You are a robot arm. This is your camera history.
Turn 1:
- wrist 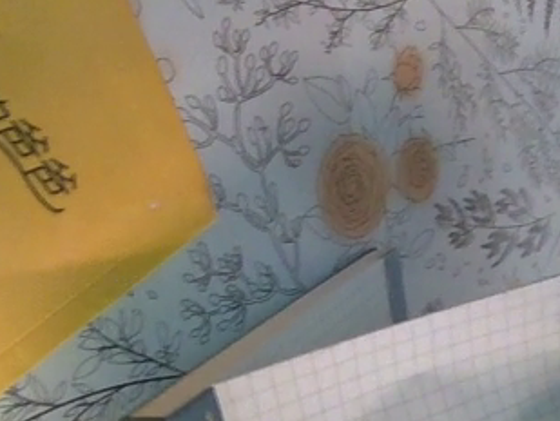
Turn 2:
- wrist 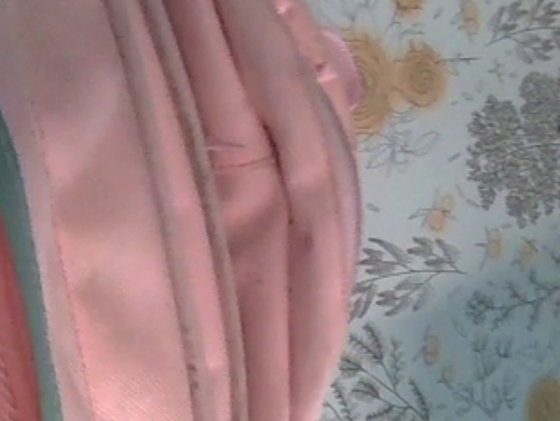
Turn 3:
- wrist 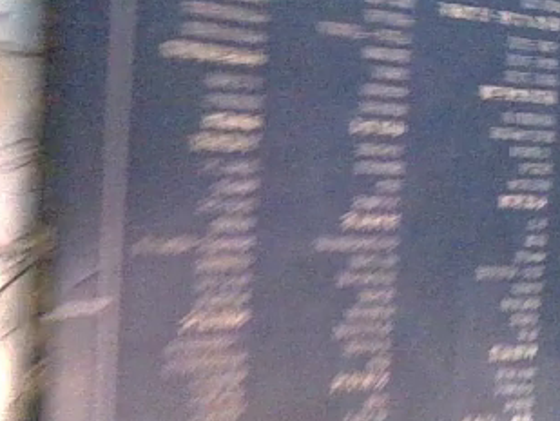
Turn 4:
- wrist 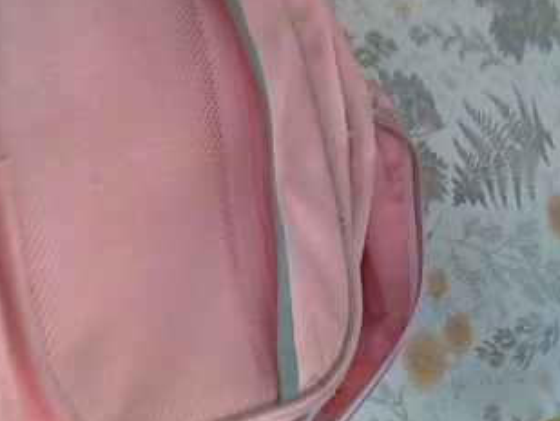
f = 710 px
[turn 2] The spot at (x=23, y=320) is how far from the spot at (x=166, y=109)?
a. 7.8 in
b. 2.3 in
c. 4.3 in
b
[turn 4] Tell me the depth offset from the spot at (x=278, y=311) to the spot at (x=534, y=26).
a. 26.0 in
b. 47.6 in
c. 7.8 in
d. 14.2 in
d
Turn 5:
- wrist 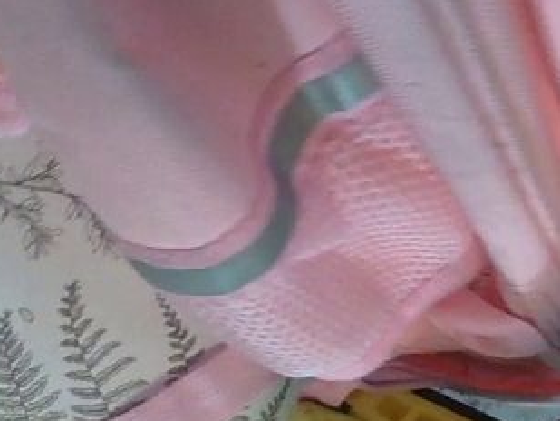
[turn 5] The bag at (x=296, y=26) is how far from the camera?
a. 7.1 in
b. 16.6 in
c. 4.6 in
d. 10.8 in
c
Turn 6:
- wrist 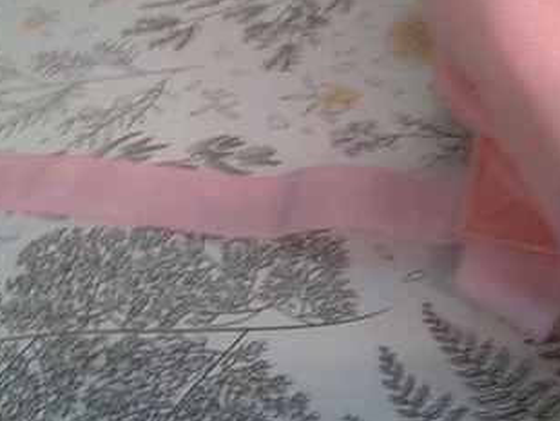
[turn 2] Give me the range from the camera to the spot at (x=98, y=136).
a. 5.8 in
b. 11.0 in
a
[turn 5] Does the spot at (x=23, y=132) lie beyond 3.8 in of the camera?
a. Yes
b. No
a
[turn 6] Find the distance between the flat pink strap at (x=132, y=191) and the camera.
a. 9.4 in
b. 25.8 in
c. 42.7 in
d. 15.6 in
a
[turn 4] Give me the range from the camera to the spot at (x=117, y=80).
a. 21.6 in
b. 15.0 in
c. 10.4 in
c
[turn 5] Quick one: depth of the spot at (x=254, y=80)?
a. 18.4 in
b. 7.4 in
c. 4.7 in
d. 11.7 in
c
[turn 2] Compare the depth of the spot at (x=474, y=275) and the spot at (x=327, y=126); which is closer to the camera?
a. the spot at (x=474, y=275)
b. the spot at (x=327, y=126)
b
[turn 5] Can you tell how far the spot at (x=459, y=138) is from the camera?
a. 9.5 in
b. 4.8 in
b
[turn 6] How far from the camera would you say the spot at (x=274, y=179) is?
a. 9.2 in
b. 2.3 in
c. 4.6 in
a
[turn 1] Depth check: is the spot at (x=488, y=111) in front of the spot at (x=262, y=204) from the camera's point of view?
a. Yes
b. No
b
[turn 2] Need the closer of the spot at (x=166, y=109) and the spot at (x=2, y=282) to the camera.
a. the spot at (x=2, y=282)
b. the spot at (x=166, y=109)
a
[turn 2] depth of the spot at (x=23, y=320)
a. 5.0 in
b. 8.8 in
a
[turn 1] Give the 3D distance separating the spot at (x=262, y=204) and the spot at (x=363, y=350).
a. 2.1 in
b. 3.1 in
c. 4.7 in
b
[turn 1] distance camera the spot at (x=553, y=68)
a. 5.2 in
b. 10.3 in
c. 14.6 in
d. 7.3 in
c
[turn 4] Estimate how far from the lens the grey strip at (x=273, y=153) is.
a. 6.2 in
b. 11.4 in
b
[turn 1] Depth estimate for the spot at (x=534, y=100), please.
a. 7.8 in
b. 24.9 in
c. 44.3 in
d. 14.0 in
d
